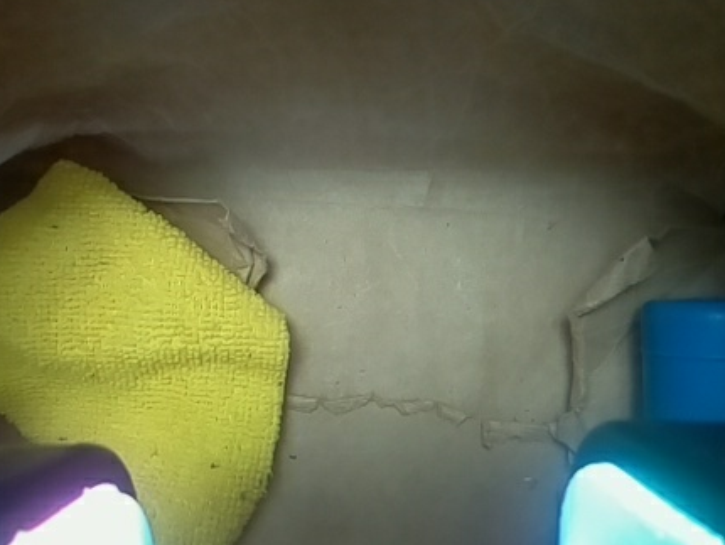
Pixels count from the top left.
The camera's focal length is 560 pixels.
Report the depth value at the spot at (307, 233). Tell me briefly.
The spot at (307, 233) lies at roughly 15.0 cm from the camera.
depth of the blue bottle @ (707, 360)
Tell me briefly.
The blue bottle @ (707, 360) is at a depth of 12.3 cm.
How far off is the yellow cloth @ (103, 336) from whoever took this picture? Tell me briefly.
In this image, the depth of the yellow cloth @ (103, 336) is roughly 12.5 cm.
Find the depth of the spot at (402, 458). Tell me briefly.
The spot at (402, 458) is at a depth of 14.5 cm.
